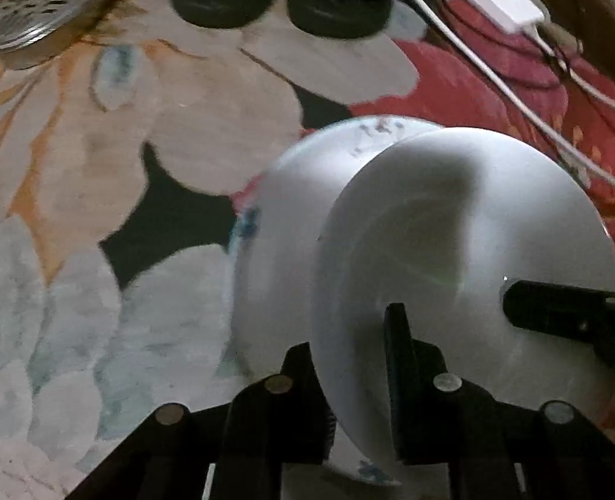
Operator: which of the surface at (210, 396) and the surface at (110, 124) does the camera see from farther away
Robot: the surface at (110, 124)
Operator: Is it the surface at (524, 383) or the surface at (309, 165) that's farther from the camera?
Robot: the surface at (309, 165)
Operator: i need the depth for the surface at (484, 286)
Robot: about 13.1 cm
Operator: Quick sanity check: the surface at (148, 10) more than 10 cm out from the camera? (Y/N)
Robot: Y
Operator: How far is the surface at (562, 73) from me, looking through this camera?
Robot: about 30.5 cm
